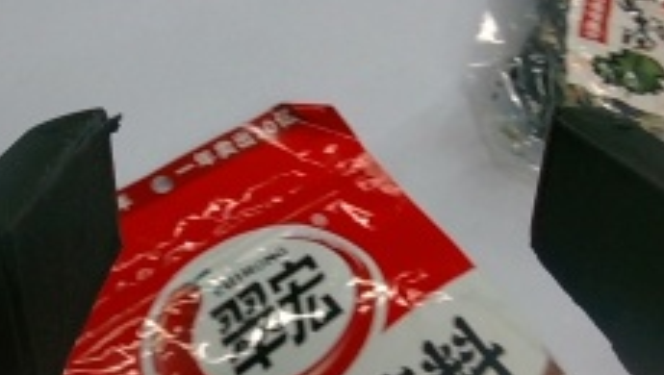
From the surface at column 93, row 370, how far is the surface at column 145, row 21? About 16.4 centimetres.
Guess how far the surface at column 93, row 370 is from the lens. About 19.2 centimetres.
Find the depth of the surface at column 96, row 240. About 9.4 centimetres.
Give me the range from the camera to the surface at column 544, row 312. About 23.5 centimetres.
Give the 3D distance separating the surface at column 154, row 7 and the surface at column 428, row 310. About 18.8 centimetres.
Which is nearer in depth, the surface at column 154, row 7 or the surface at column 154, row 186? The surface at column 154, row 186.
